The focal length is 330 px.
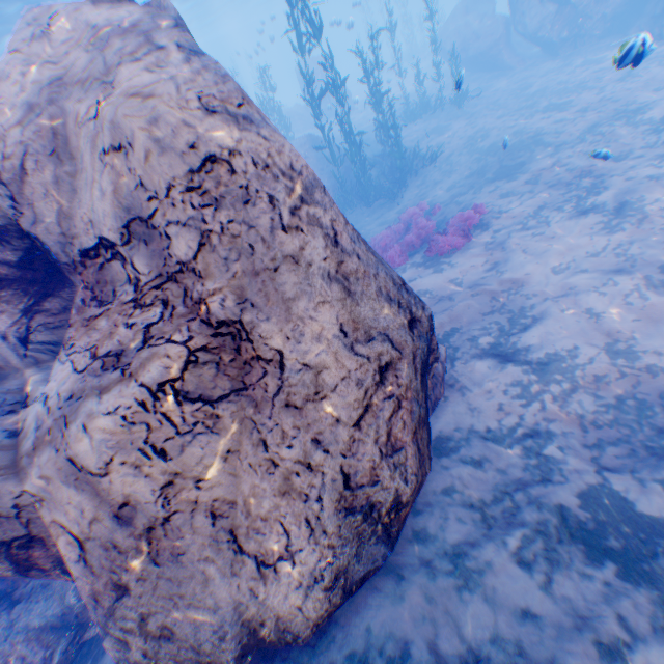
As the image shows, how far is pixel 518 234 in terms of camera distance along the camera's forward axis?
8906 millimetres

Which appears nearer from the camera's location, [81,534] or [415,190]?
[81,534]

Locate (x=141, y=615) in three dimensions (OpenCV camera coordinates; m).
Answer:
(-1.68, 2.51, 2.94)

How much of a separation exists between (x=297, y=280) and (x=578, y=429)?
486 cm

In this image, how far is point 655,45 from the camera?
14.8 metres

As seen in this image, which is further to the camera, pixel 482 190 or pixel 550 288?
pixel 482 190

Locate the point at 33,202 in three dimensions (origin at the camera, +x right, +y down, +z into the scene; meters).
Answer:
(-2.99, -1.29, 3.32)

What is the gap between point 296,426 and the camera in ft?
9.43

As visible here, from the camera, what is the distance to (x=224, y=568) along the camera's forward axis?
9.55ft

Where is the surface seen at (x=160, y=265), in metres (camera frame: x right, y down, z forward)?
(-1.60, -0.62, 3.10)

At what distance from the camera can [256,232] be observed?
2863 millimetres

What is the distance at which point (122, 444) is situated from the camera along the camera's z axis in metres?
2.63

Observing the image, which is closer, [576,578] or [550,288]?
[576,578]

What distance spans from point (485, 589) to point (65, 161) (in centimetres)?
583

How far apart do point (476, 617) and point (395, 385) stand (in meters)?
2.25

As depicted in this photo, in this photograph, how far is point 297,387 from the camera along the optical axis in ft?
9.30

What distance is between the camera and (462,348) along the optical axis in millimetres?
6777

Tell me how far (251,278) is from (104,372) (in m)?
1.51

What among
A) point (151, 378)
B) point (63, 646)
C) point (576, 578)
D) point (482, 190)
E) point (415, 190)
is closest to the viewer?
point (151, 378)

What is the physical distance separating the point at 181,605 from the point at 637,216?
1104 cm

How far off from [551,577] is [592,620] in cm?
39

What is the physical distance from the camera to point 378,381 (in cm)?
303

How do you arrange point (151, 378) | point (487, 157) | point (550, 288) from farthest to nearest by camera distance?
point (487, 157) > point (550, 288) > point (151, 378)
